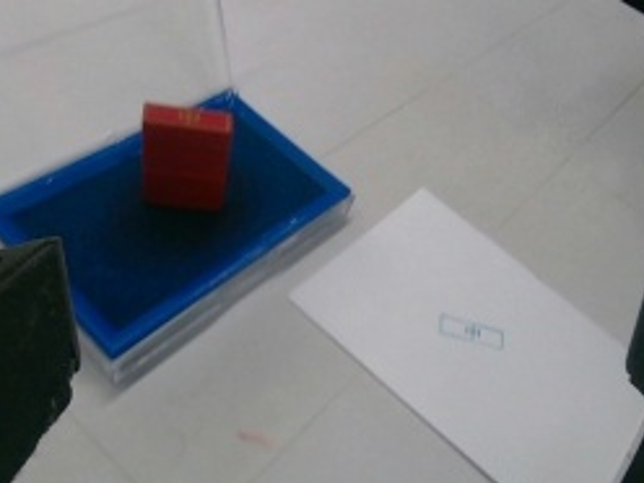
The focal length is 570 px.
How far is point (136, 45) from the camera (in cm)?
25.7
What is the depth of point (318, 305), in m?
0.242
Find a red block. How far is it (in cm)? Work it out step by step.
Pixel: (185, 157)
Edges: (179, 206), (189, 107)
Size in pixels = sqrt((189 - 179)**2 + (206 - 107)**2) = 100 px
True size ~ 4.0 cm
Depth = focal length * true size / size in pixels = 570 * 4.0 / 100 = 22.8 cm
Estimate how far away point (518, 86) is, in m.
0.375
